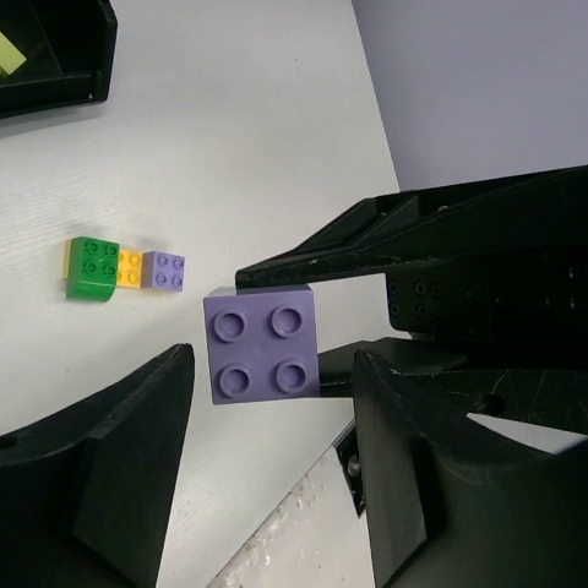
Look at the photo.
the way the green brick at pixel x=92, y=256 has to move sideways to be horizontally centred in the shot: right.
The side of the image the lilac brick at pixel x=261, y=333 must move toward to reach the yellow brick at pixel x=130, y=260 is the left.
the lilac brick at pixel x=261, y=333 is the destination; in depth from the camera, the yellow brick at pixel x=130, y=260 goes closer
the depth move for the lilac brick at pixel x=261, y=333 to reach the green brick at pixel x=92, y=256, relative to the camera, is farther
